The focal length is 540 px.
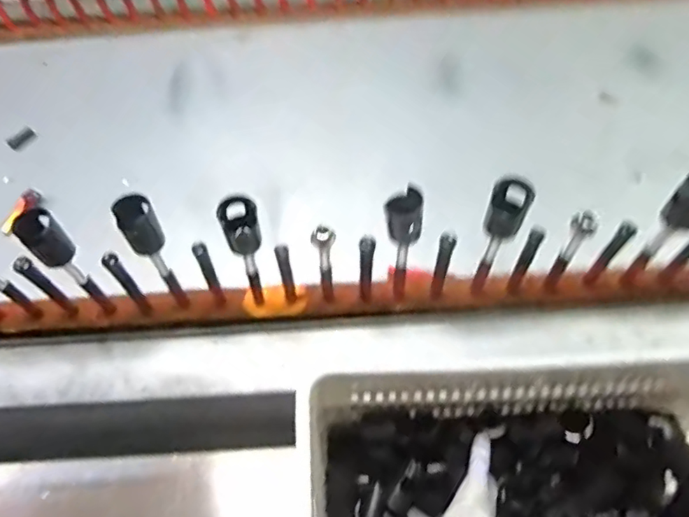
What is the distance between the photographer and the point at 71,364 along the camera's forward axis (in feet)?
2.492

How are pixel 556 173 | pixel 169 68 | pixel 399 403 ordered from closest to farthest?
1. pixel 399 403
2. pixel 556 173
3. pixel 169 68

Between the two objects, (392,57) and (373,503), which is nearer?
(373,503)

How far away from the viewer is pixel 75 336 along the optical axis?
0.764 metres

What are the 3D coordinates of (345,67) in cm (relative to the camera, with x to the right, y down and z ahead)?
(0.1, -36.3, 102.9)

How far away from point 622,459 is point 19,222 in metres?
0.818

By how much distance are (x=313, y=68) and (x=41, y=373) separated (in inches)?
28.01

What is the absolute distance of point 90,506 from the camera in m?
0.834

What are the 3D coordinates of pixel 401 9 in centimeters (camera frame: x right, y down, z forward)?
(11.8, -52.0, 113.4)

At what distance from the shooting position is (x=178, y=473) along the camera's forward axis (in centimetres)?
85.2

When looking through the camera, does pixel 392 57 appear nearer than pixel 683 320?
No

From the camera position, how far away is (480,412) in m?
0.774

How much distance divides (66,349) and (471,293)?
584mm

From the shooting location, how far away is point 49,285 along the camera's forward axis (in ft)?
2.468

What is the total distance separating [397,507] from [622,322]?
408mm

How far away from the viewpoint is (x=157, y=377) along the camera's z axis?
0.749 m

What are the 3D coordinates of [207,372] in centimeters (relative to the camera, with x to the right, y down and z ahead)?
(-19.2, 15.9, 74.8)

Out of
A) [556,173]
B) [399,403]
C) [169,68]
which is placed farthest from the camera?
[169,68]

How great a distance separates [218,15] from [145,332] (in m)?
0.718

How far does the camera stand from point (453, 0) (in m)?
1.126

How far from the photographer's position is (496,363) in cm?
69.2

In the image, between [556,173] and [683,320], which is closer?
[683,320]

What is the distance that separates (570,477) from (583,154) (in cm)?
52.8
